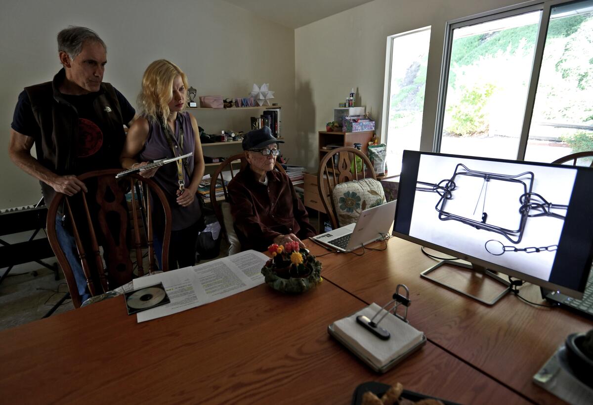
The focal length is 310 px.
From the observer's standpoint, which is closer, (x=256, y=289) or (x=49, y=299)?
(x=256, y=289)

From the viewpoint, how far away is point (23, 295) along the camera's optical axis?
8.04 ft

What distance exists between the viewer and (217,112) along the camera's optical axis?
3.37 meters

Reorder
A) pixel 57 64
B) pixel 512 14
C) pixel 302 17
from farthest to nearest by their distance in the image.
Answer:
pixel 302 17 → pixel 57 64 → pixel 512 14

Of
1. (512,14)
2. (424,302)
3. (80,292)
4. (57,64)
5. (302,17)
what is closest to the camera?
(424,302)

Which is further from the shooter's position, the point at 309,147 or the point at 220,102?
the point at 309,147

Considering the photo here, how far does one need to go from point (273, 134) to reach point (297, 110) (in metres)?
0.83

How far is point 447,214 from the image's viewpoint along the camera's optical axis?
1.06 meters

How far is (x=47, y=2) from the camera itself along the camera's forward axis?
2.45m

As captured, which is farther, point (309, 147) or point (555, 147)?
point (309, 147)

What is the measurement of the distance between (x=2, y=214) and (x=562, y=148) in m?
4.11

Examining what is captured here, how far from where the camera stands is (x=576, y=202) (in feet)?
2.61

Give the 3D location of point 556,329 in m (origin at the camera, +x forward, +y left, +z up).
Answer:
(0.81, -0.69, -0.34)

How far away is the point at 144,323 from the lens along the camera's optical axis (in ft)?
2.85

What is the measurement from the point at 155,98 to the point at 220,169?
1.63 feet

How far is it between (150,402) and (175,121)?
4.49ft

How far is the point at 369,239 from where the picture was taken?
134 cm

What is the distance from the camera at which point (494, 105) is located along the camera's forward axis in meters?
2.43

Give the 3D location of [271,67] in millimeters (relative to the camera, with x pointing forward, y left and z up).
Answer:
(3684, 300, 1617)

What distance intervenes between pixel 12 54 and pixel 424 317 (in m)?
3.36

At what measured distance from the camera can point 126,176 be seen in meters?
1.40

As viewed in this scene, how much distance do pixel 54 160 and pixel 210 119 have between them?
2057 mm

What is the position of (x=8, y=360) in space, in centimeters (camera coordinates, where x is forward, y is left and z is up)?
(74, 69, -38)
